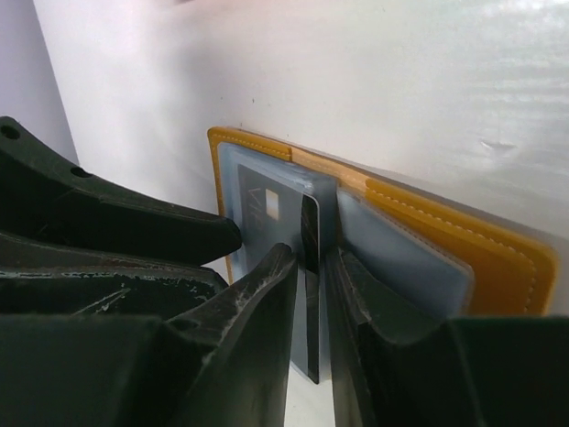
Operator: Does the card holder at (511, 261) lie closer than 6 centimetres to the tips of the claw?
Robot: no
